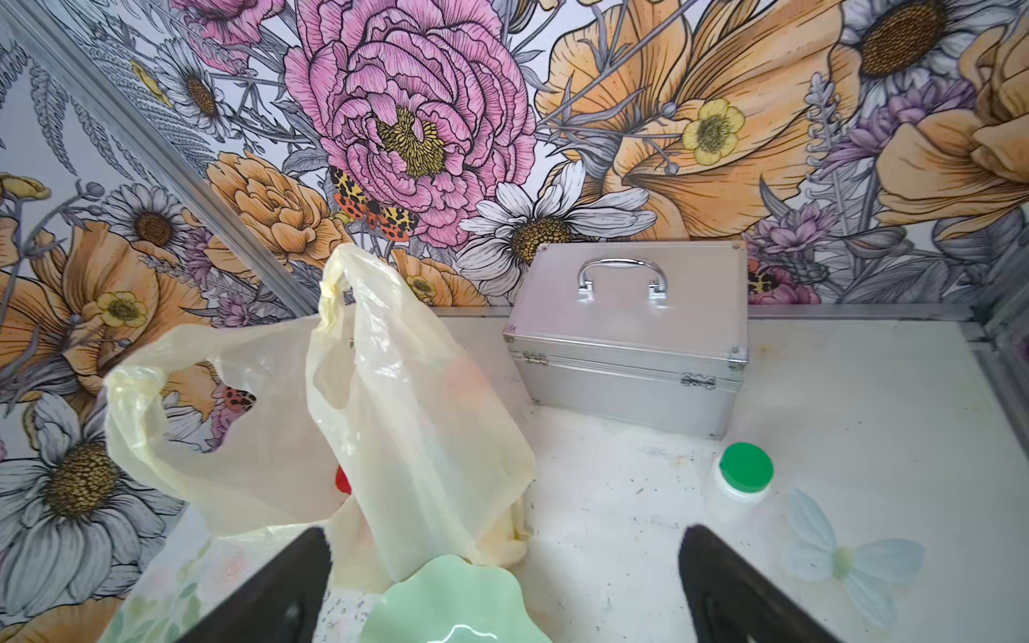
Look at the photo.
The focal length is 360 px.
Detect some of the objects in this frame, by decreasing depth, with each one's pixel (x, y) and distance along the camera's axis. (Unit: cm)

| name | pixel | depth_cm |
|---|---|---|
| light green bowl | [449, 599] | 40.0 |
| silver metal case | [653, 334] | 37.2 |
| white bottle | [735, 484] | 32.6 |
| cream plastic bag | [368, 422] | 29.6 |

